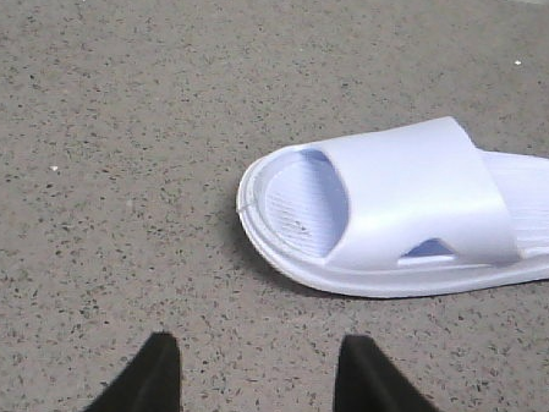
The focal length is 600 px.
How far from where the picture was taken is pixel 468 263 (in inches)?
11.98

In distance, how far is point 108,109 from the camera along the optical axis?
35.0 centimetres

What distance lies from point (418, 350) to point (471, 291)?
0.181 feet

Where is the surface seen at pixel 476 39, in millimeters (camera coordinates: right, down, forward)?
(172, -142, 520)

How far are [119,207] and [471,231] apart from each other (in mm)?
174

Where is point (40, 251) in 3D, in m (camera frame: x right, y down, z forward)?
(-0.108, 0.021, 0.277)

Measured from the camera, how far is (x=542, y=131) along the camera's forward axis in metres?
0.452

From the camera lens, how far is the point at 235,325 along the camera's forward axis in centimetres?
27.8

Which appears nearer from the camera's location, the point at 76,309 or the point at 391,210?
the point at 76,309

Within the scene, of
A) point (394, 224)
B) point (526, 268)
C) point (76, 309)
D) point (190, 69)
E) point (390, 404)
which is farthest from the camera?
point (190, 69)

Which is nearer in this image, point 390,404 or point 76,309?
point 390,404

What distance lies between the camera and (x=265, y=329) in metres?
0.281

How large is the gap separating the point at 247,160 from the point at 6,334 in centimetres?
16.1

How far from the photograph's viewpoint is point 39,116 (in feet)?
1.088

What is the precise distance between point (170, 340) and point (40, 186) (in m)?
0.221

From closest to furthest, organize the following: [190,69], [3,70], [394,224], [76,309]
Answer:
[76,309]
[394,224]
[3,70]
[190,69]

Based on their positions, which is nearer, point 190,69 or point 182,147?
point 182,147

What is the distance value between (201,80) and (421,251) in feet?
0.601

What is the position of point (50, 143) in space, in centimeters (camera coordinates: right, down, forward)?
(-11.9, -3.3, 32.1)

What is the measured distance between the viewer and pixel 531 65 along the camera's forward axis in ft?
1.686

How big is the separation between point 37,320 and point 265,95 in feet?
0.685

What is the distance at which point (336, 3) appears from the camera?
499 mm

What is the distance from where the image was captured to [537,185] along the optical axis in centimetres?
36.3
